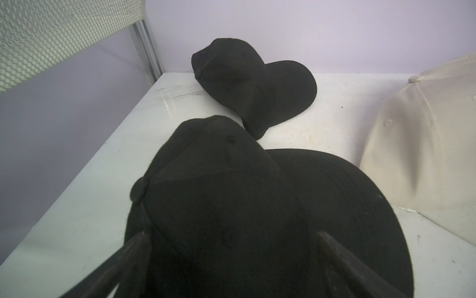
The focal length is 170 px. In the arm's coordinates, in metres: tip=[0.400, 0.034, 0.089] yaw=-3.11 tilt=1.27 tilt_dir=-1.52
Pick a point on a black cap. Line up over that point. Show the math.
Black cap: pixel (268, 92)
Where the gripper would land: (240, 272)
Gap right in the image ~ 0.049 m
Gap up in the image ~ 0.193 m
Image right, in the arm's axes = (cos(yaw), sin(yaw)) = (cos(-3.11), sin(-3.11)) = (-1.000, -0.032)
Image up, in the arm's axes = (-sin(yaw), cos(yaw)) = (0.032, -1.000)
Move = gap right * image right + gap up * image up = 0.049 * (-1.000, -0.032) + 0.193 * (0.032, -1.000) = (-0.043, -0.195) m
Target = tip + move = (0.400, 0.034) + (-0.043, -0.195) = (0.357, -0.161) m
Distance to move = sqrt((-0.043)**2 + (-0.195)**2) = 0.200 m
Lined up before the move (within 0.02 m)? 0.200 >= 0.02, so no
